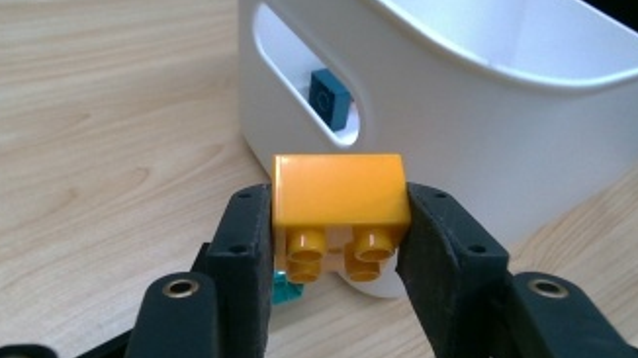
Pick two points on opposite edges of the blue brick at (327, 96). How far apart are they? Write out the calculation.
True size ≈ 3.9 cm
Edge pixels: (311, 77), (348, 120)
Apparent size = √((348 − 311)² + (120 − 77)²) = 57 px
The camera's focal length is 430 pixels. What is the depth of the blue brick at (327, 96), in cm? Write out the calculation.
Depth = focal length × true size ÷ apparent size = 430 × 3.9 ÷ 57 = 29.4 cm
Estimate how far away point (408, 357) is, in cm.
21.1
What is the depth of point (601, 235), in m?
0.28
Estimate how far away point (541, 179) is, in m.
0.16
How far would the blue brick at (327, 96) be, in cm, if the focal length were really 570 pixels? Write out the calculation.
Depth = focal length × true size ÷ apparent size = 570 × 3.9 ÷ 57 = 39.0 cm
